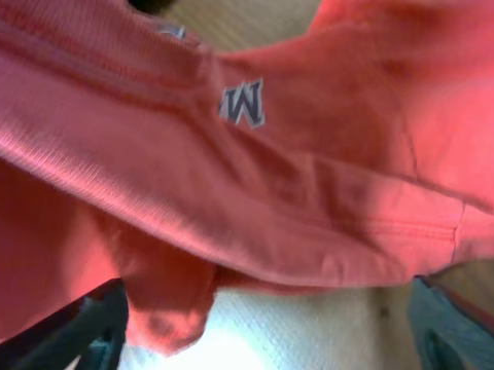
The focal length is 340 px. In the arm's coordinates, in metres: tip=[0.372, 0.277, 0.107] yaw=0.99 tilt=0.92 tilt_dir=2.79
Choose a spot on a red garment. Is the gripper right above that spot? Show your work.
Red garment: at (404, 165)
Going straight down, the gripper lands at: (321, 328)
Gap right in the image ≈ 0.056 m
Gap up in the image ≈ 0.080 m
Image right, in the arm's axes = (cos(yaw), sin(yaw)) = (cos(0.99), sin(0.99)) = (0.549, 0.836)
Image up, in the arm's axes = (-sin(yaw), cos(yaw)) = (-0.836, 0.549)
Move = gap right · image right + gap up · image up = 0.056 · (0.549, 0.836) + 0.080 · (-0.836, 0.549) = (-0.036, 0.091) m
Goal = tip + move = (0.372, 0.277) + (-0.036, 0.091) = (0.336, 0.368) m
Distance to move = √((-0.036)² + 0.091²) = 0.098 m
Lined up (within 0.02 m)? 0.098 ≥ 0.02, so no
